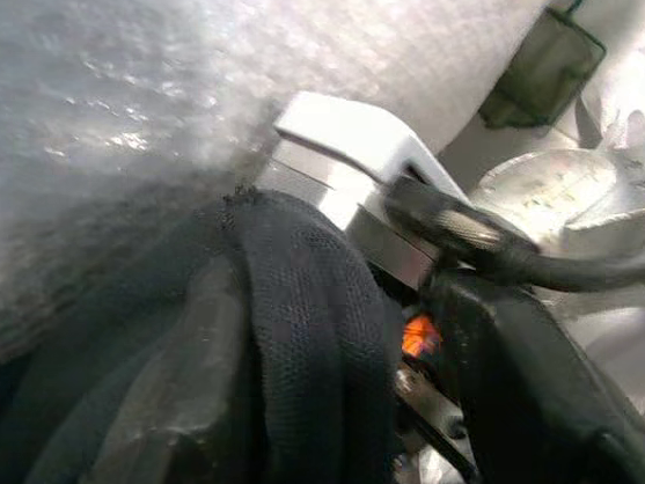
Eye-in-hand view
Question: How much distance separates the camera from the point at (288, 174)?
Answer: 0.112 meters

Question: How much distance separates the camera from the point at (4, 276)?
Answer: 0.123 meters

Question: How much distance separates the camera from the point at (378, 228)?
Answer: 0.107 meters

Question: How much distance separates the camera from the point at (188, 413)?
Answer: 0.056 meters

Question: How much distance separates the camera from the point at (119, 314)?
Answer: 0.120 meters

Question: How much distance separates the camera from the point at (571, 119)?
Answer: 0.539 meters

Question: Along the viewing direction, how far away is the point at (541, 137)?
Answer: 0.571 meters

